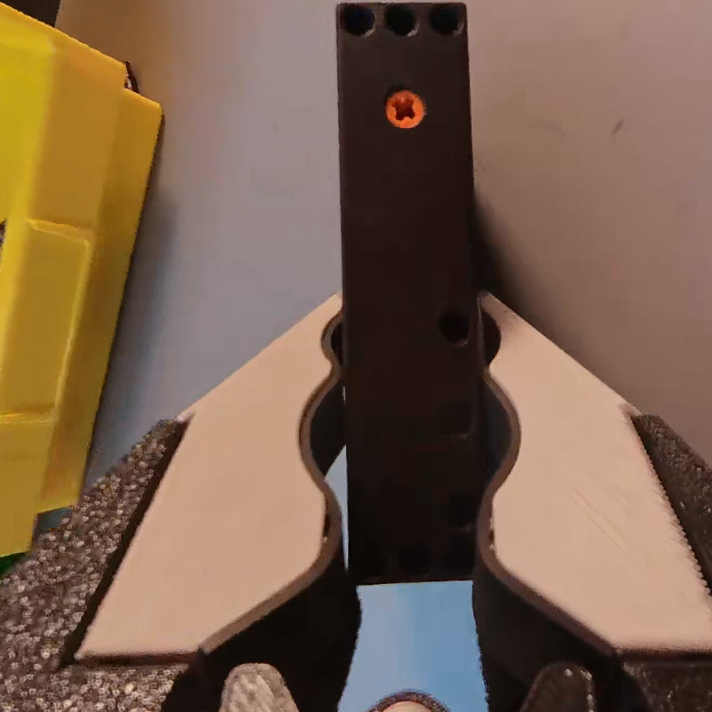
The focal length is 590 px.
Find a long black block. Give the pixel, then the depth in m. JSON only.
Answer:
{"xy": [402, 238], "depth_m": 0.108}

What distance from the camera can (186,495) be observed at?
84 millimetres

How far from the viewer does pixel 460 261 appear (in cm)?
10.6

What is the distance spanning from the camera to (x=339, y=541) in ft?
0.248

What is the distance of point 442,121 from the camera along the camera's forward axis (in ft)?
0.358

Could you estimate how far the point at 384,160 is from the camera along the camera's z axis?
0.360 feet

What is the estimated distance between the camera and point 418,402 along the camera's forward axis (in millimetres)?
103

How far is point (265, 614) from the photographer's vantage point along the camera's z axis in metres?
0.067

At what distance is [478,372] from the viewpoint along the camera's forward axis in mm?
103

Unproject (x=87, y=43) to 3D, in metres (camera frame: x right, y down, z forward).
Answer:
(-0.131, -0.156, 0.316)

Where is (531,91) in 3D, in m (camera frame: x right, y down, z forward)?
(0.045, -0.067, 0.146)

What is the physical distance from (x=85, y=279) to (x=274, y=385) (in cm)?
16.7
